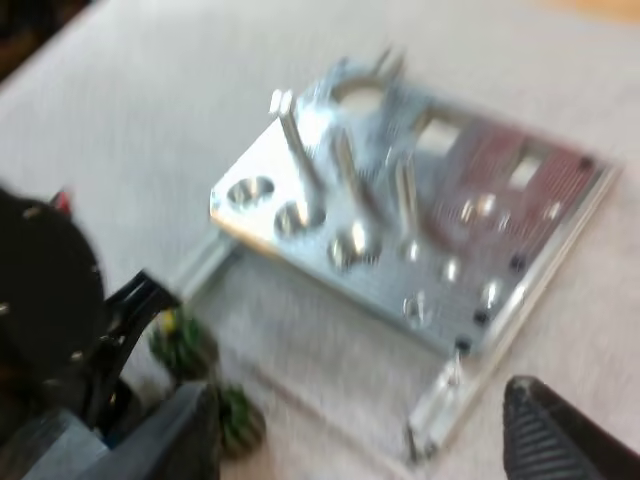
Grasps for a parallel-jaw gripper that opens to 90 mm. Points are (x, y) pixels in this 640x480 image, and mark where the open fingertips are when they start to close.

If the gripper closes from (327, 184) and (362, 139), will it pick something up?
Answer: Yes

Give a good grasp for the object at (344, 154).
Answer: [[332, 176], [354, 146]]

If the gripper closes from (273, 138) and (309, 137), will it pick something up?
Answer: Yes

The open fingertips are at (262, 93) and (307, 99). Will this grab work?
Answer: No

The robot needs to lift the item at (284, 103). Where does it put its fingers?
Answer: [[273, 132], [312, 134]]

